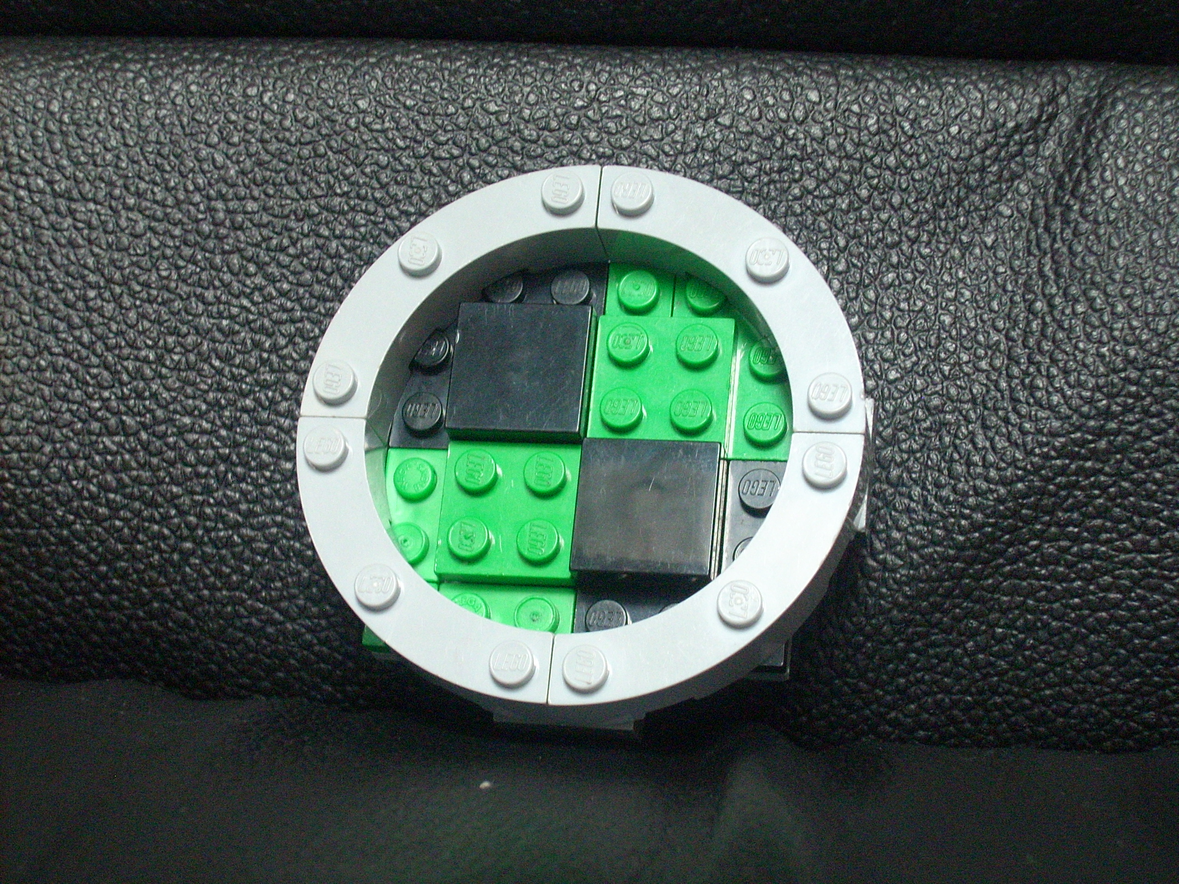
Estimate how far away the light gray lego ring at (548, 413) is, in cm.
29.8
